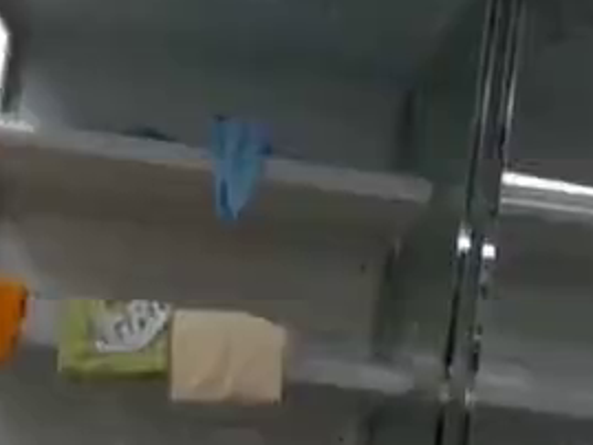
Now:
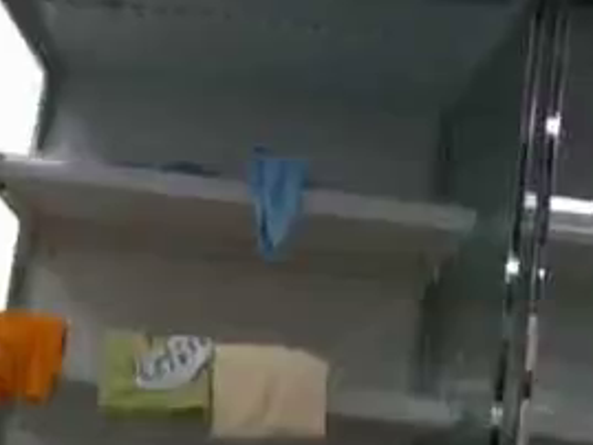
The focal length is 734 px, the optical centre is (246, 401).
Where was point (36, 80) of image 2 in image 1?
[0, 42]
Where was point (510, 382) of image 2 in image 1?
[459, 353]
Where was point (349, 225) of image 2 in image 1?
[310, 194]
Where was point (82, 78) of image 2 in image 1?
[47, 40]
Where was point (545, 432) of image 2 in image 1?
[494, 402]
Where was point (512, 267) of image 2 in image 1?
[464, 242]
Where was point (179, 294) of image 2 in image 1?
[143, 260]
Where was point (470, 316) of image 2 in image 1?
[426, 286]
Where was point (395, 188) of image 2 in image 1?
[359, 158]
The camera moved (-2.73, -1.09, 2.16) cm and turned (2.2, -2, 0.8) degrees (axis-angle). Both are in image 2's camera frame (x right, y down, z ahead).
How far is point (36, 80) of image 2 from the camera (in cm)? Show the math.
Same point in image 1: (0, 42)
Lens distortion: small
Without the rotation = (0, 42) rotated by (-2.2, 2, -0.8) degrees = (28, 83)
Parallax in x = 28 - 36 = -8 px, too small to triangulate
Depth ≈ 160.2 cm
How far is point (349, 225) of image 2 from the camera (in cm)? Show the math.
Same point in image 1: (310, 194)
Lens distortion: small
Without the rotation = (310, 194) rotated by (-2.2, 2, -0.8) degrees = (332, 222)
Parallax in x = 332 - 349 = -17 px
Pixels from centre = 332 - 246 = 86 px
Depth = (focal length * move right - pixels from centre * move ahead) / parallax = (734 * (-2.73) - 86 * 2.16) / (-17) = (-2003.82 - 185.76) / (-17) = -2189.58 / (-17) = 128.8 cm
